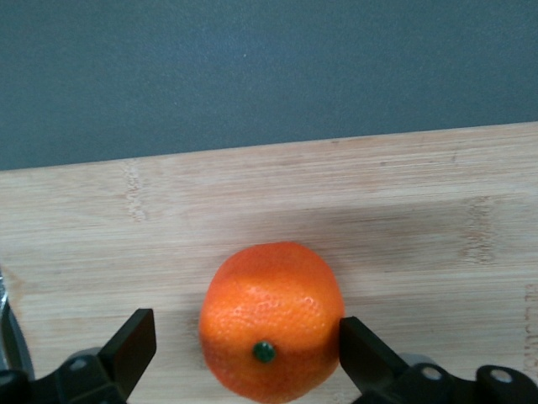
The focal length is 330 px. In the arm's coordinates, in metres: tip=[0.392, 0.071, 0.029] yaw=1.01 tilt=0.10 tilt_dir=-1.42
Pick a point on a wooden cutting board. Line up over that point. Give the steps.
Wooden cutting board: at (336, 202)
Going straight down, the gripper lands at: (251, 328)
Error right in the picture: about 0.045 m
Error up in the picture: about 0.061 m
Picture right, in the arm's axes = (cos(yaw), sin(yaw)) = (cos(1.01), sin(1.01)) = (0.532, 0.847)
Picture up, in the arm's axes = (-sin(yaw), cos(yaw)) = (-0.847, 0.532)
Move = error right * picture right + error up * picture up = 0.045 * (0.532, 0.847) + 0.061 * (-0.847, 0.532) = (-0.028, 0.071) m
New position = tip + move = (0.392, 0.071) + (-0.028, 0.071) = (0.364, 0.142) m
Distance to move = sqrt((-0.028)^2 + 0.071^2) = 0.076 m
Already lined up (within 0.02 m)? 0.076 >= 0.02, so no
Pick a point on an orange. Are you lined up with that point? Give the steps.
Orange: at (271, 318)
Going straight down, the gripper lands at: (251, 328)
Error right in the picture: about 0.013 m
Error up in the picture: about 0.024 m
Picture right, in the arm's axes = (cos(yaw), sin(yaw)) = (cos(1.01), sin(1.01)) = (0.532, 0.847)
Picture up, in the arm's axes = (-sin(yaw), cos(yaw)) = (-0.847, 0.532)
Move = error right * picture right + error up * picture up = 0.013 * (0.532, 0.847) + 0.024 * (-0.847, 0.532) = (-0.013, 0.024) m
New position = tip + move = (0.392, 0.071) + (-0.013, 0.024) = (0.379, 0.095) m
Distance to move = sqrt((-0.013)^2 + 0.024^2) = 0.027 m
Lined up (within 0.02 m)? 0.027 >= 0.02, so no
